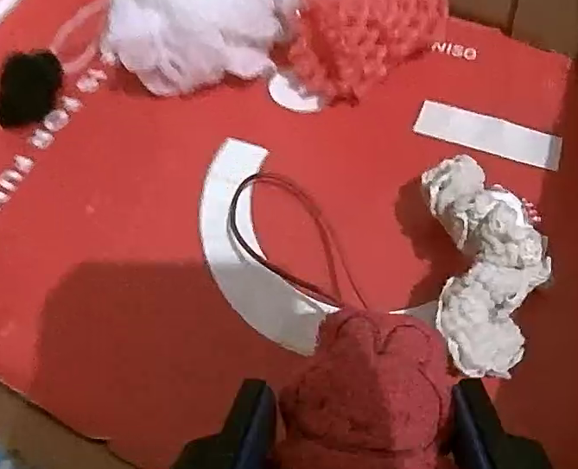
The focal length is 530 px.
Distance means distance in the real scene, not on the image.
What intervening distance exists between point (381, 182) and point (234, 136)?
68mm

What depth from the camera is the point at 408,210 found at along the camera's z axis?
201mm

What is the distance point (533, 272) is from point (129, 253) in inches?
5.84

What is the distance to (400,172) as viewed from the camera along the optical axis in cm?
21.2

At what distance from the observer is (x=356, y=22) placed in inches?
8.11

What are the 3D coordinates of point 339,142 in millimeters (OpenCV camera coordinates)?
(21, -39, 225)

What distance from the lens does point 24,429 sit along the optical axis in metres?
0.143

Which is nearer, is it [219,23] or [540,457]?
[540,457]

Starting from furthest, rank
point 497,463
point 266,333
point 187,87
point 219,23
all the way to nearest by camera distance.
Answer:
point 187,87
point 219,23
point 266,333
point 497,463

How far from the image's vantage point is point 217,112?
0.789ft

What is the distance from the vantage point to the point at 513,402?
6.00 inches

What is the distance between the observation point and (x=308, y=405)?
0.352 ft

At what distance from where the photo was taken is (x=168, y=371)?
176 mm

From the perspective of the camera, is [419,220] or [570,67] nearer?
[419,220]

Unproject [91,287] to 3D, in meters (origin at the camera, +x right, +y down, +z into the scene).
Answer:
(-0.078, 0.020, 0.199)

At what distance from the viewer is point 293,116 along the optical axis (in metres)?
0.235

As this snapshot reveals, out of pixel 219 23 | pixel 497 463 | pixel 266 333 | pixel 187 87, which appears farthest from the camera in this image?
pixel 187 87

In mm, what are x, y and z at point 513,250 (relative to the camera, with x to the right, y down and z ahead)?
(65, 4, 147)

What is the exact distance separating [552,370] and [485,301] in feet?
0.114

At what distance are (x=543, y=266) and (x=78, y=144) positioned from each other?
8.32 inches

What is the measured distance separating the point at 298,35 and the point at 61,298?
14.7 cm

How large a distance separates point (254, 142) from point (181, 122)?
0.039m

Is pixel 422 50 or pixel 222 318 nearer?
pixel 222 318
